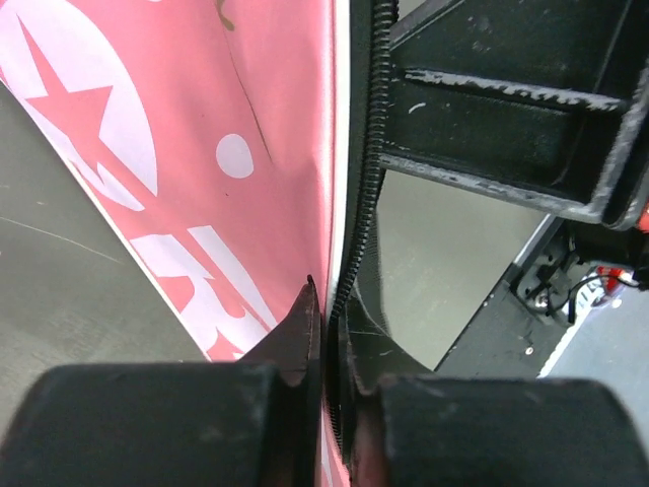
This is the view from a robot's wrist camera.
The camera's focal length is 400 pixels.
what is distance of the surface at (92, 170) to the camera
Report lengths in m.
Roughly 0.208 meters
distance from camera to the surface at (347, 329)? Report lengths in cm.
Roughly 10.0 centimeters
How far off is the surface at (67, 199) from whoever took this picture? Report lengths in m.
Roughly 0.230 meters
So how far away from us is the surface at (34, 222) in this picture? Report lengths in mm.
Roughly 226 millimeters
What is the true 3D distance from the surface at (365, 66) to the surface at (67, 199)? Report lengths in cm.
Roughly 21.6 centimeters
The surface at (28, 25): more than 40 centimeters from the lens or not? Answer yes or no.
No
